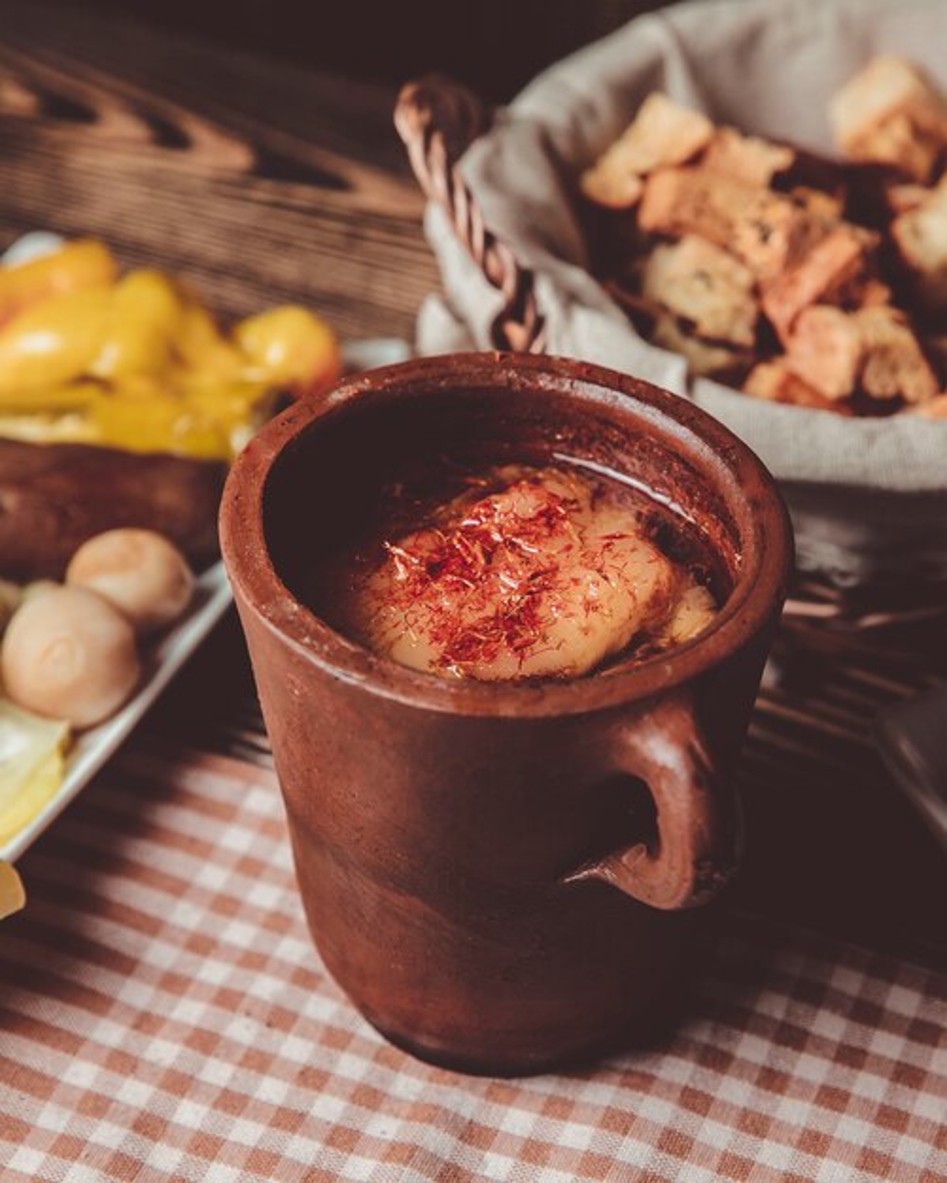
In this photo, of the toasted bread crouton near column 726, row 216 and the brown ceramic mug near column 494, row 779, the more distant one is the toasted bread crouton.
Seen from the camera, the bread cube near column 645, row 150 lies at a depth of 586 mm.
The depth of the yellow pickled pepper near column 138, row 327 is 610 mm.
From the lens, the pot rim near column 509, row 694 is about 392 mm away.
The point at column 246, row 796 has a depth from the camera of 520 mm.
The real-world distance between the yellow pickled pepper near column 138, row 327 and the brown ceramic mug near column 494, row 779 is approximately 251 mm.
